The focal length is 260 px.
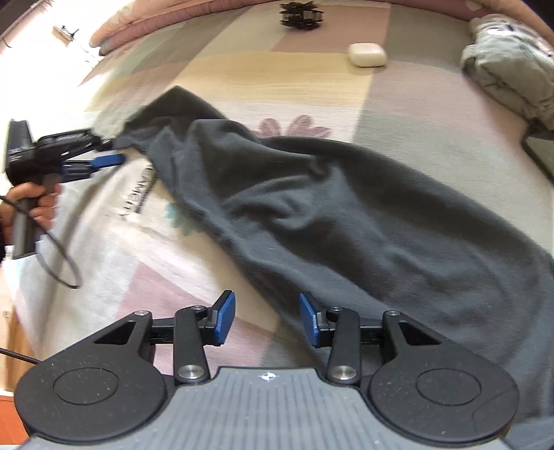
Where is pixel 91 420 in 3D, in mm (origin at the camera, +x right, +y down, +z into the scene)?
(-37, 38, 33)

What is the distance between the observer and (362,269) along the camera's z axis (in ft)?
0.60

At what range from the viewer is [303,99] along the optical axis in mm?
271

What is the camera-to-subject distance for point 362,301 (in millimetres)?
173

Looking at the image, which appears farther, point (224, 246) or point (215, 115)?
point (215, 115)

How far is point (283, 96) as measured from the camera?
0.930ft

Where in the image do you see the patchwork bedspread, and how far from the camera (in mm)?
(284, 80), 295 mm

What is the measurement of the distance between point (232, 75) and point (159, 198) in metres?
0.22

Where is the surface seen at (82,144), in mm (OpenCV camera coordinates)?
(-238, -119, 247)

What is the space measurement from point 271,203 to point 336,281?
0.09 metres

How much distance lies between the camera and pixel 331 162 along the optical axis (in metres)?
0.22

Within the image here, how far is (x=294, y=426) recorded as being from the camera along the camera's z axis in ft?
0.13

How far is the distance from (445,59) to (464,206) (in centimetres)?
25.1

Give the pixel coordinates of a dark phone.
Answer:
(540, 152)

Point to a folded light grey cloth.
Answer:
[509,69]

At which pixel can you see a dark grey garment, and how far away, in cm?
(346, 207), 19.9 cm

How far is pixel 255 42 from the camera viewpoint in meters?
0.36

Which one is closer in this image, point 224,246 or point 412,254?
point 412,254

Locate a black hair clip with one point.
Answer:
(301, 13)

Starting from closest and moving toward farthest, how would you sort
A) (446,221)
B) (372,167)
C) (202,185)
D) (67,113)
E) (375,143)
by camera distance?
(446,221) < (372,167) < (375,143) < (202,185) < (67,113)

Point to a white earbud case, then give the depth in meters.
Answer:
(366, 54), 0.249 meters

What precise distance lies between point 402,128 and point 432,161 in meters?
0.05

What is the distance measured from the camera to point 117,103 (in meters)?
0.44
